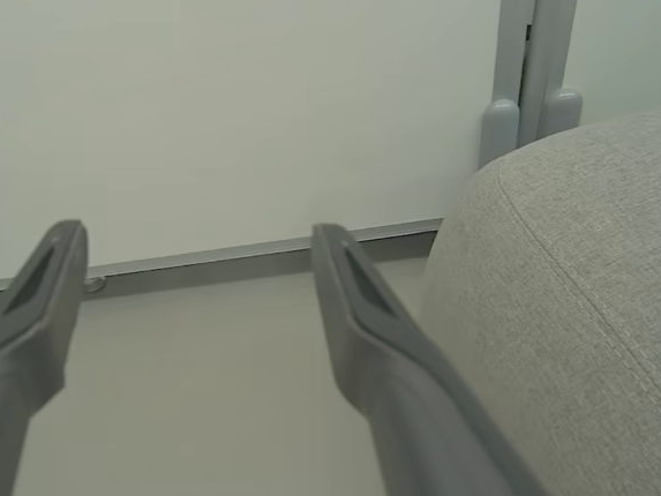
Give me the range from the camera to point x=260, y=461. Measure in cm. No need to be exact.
It's 61 cm away.
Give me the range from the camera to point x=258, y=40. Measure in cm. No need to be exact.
60 cm or so.
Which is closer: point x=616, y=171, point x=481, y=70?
It looks like point x=616, y=171 is nearer.
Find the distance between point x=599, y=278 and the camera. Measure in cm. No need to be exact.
Estimated at 33 cm.
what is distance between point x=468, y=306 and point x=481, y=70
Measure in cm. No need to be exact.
Around 36 cm.
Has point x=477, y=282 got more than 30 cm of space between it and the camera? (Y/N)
Y
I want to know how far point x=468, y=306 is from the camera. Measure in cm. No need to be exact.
Close to 41 cm.
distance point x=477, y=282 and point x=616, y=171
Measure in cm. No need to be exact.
Best guess: 10 cm.
